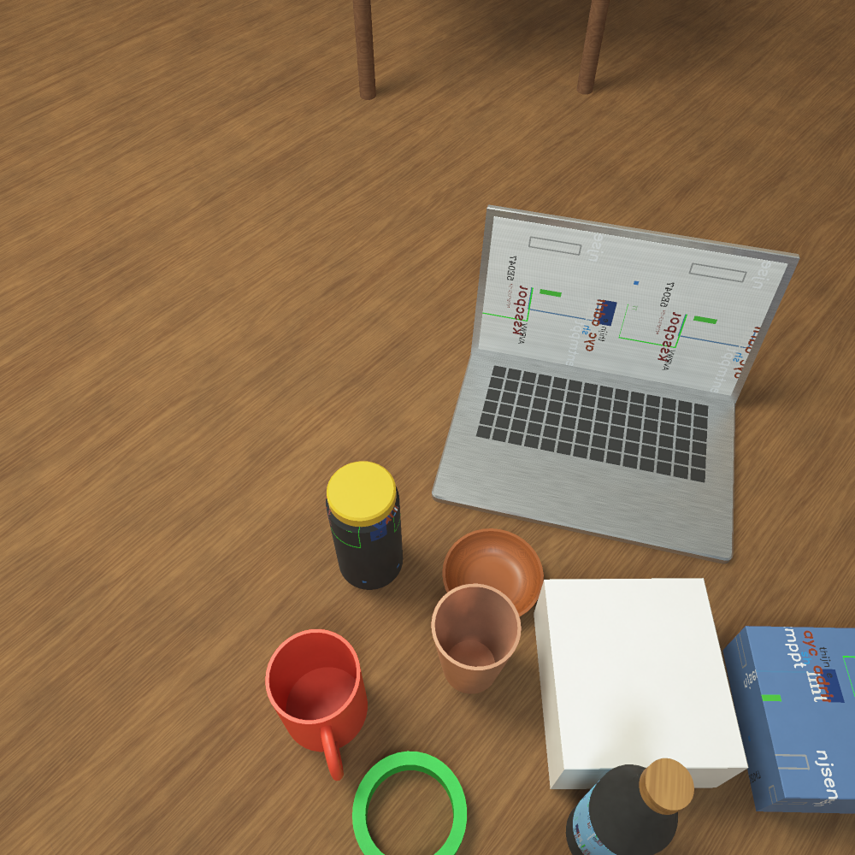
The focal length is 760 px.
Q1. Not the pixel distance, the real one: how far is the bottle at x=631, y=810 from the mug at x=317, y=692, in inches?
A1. ~12.8 inches

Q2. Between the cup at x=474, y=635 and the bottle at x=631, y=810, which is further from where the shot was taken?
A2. the cup

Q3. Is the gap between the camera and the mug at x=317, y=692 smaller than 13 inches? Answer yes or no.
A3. no

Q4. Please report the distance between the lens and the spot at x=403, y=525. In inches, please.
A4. ~32.9 inches

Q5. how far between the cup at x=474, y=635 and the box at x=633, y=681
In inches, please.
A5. ~6.4 inches

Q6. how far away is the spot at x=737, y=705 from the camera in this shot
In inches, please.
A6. ~28.2 inches

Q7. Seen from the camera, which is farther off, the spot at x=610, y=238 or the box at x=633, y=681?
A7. the spot at x=610, y=238

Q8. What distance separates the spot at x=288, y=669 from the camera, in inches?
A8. ~27.5 inches

